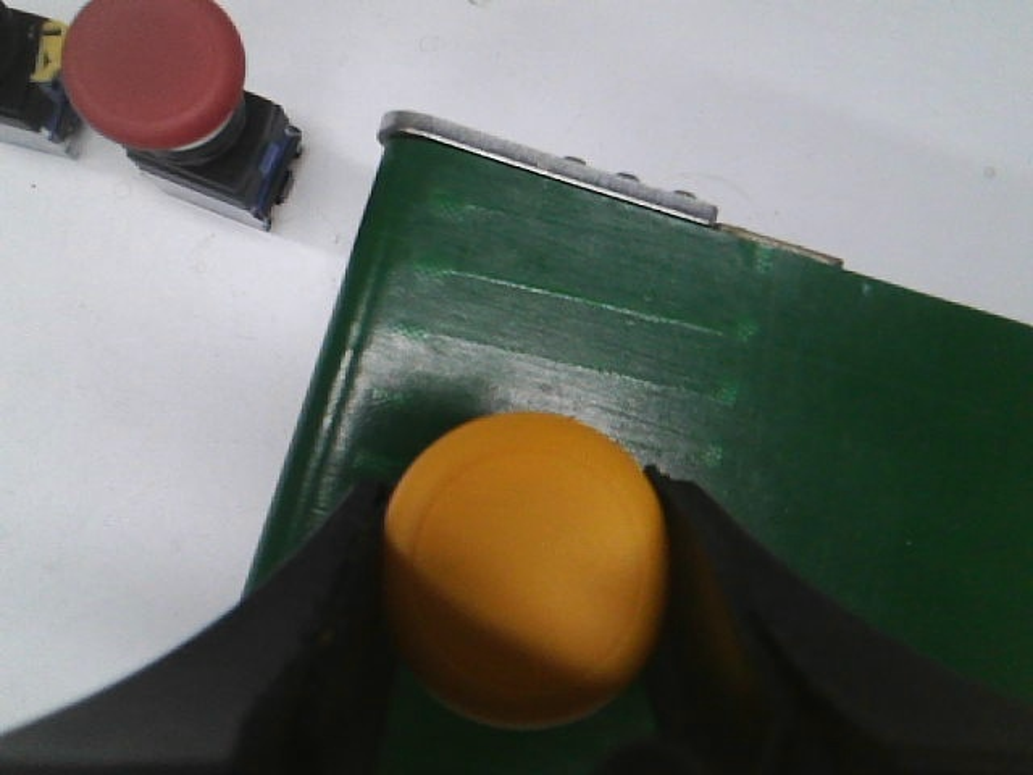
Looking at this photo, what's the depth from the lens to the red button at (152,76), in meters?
0.171 m, roughly.
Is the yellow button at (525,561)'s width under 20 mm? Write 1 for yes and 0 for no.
0
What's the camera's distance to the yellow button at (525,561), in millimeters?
104 mm or so.
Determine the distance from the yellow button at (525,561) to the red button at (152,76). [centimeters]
About 13.5 cm apart.
